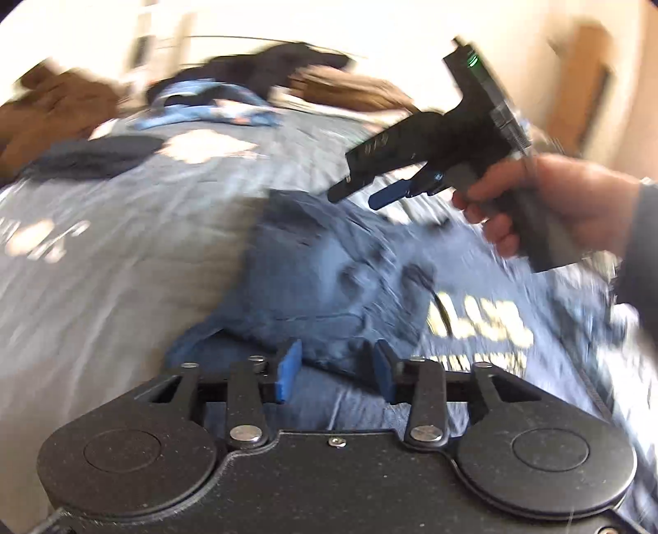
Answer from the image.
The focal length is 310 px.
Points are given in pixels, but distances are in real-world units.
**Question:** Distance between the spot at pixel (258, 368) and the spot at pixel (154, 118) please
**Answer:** 80.8 centimetres.

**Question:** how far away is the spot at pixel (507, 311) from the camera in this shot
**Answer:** 33.4 centimetres.

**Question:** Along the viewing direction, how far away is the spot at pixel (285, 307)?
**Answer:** 24.7 centimetres.

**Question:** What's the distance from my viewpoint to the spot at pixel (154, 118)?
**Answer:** 62.0 centimetres.

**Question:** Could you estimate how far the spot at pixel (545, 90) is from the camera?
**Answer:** 149.9 centimetres.

